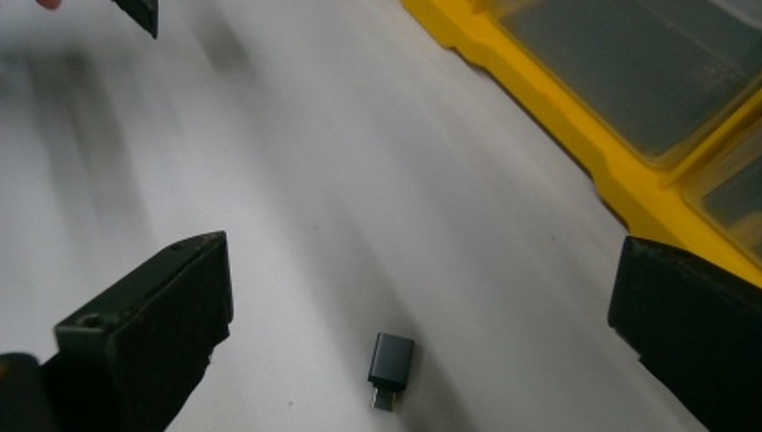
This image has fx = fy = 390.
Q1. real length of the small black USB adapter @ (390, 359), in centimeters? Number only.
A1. 2.6

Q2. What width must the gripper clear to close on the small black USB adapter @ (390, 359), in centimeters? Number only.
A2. 1.4

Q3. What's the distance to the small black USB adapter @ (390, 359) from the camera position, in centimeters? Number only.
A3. 14.6

